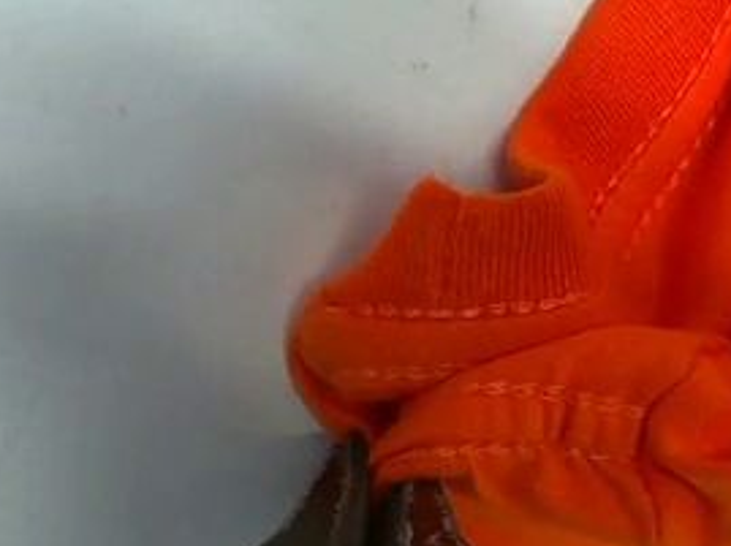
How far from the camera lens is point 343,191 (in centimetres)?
14.5

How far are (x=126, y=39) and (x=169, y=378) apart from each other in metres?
0.043

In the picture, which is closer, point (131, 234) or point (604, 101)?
point (131, 234)

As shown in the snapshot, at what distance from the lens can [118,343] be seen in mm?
136

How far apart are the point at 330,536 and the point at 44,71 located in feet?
0.210

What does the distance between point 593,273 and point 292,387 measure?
46 mm

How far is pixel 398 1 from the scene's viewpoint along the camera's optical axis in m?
0.144

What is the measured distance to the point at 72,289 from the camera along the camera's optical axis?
13.3 centimetres

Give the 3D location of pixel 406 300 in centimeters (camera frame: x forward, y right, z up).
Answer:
(14.3, 0.6, -0.4)

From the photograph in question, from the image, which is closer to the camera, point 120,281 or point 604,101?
point 120,281

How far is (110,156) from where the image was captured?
0.435 ft

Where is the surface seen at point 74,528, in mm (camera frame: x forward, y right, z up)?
(138, -37, -33)

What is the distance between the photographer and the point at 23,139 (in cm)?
12.8

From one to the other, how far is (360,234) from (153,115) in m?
0.032

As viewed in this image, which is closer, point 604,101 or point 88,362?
point 88,362

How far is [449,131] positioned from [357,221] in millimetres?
18

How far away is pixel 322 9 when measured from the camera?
0.140m

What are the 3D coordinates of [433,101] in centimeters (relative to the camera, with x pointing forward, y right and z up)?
(14.8, 0.9, 2.3)

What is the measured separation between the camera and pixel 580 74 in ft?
0.508

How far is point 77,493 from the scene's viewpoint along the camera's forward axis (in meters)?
0.137

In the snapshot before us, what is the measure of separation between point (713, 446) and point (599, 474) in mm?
16
